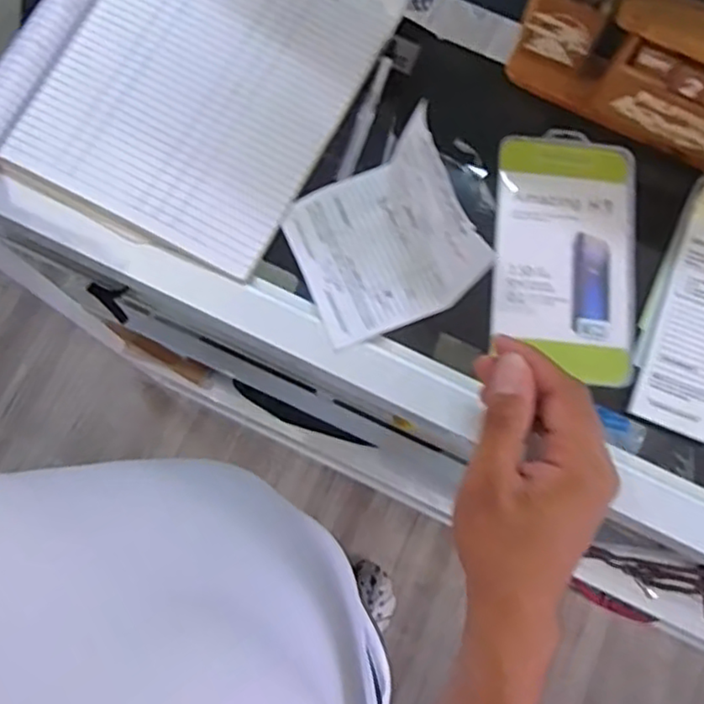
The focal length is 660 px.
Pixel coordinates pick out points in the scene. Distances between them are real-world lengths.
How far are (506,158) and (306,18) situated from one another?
0.574ft

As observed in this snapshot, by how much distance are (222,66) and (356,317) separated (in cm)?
19.9

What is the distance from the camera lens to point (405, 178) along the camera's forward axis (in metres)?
0.42

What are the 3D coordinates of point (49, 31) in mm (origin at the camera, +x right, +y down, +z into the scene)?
(-202, -214, 440)

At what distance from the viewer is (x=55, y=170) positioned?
0.43 metres

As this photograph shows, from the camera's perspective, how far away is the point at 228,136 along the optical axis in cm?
44.4

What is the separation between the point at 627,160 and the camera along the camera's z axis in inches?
17.63

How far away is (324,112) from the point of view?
45.5 cm

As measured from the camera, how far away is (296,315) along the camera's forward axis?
42.3cm

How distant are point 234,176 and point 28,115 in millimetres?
141

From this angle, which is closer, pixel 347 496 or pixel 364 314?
pixel 364 314

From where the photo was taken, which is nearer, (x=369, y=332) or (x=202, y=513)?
(x=202, y=513)

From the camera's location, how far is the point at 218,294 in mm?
426

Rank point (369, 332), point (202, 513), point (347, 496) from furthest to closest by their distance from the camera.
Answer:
point (347, 496)
point (369, 332)
point (202, 513)

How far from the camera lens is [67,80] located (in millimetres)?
444

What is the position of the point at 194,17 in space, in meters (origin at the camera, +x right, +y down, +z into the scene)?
(-0.110, -0.234, 0.461)

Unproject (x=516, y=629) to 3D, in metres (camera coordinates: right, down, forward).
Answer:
(0.082, 0.139, 0.329)

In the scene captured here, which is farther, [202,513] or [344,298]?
[344,298]

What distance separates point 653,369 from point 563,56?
217mm

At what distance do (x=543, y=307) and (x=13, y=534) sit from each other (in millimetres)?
322

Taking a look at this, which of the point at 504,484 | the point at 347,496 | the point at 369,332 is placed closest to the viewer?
the point at 504,484

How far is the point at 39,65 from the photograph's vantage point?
0.44 meters

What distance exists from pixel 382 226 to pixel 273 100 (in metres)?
0.12
